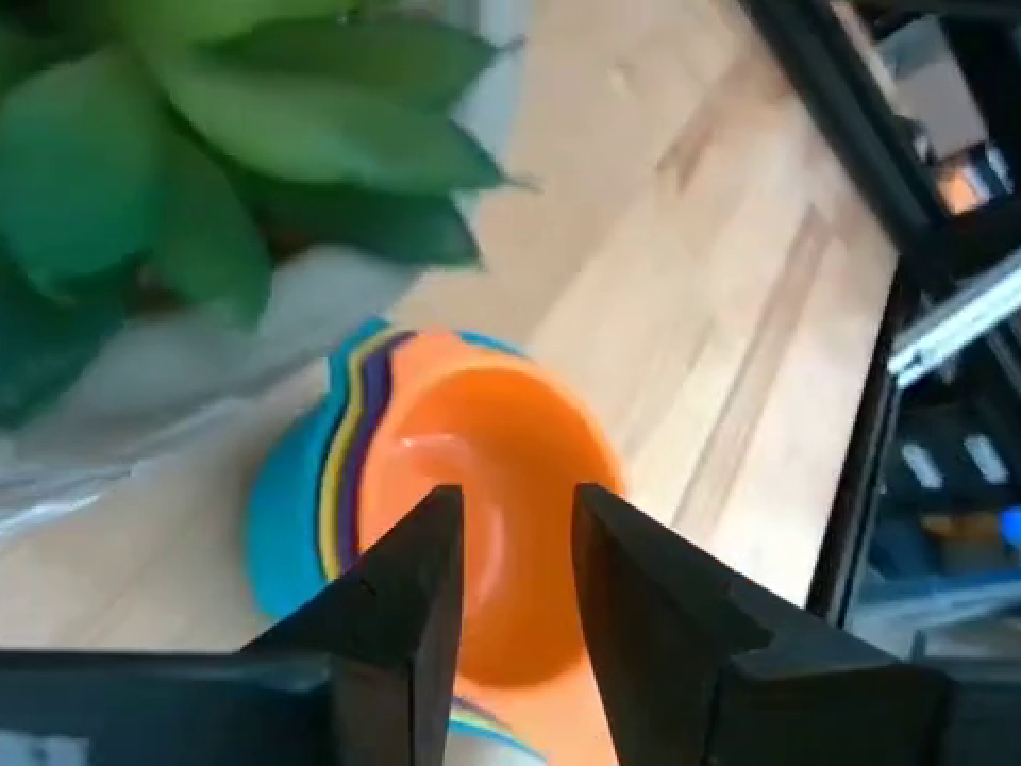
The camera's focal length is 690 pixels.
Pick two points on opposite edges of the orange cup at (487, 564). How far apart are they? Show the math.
True size ~ 7.8 cm
Edges: (483, 707), (495, 351)
Apparent size = sqrt((495 - 483)**2 + (707 - 351)**2) = 356 px
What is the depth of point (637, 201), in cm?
31.6
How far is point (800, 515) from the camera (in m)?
0.333
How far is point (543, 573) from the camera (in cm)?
17.7
